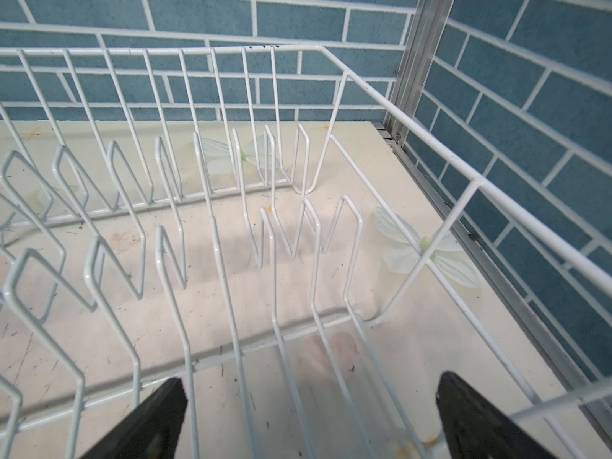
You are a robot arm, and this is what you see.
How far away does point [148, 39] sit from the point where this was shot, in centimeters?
That's 33.6 cm.
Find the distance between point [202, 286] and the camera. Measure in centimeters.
I'd say 19.9 cm.
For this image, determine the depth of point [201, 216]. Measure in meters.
Roughly 0.250 m.
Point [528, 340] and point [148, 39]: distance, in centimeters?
Straight line: 49.7 cm.
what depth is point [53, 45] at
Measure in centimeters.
Depth: 32.4 cm.
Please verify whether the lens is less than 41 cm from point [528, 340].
Yes
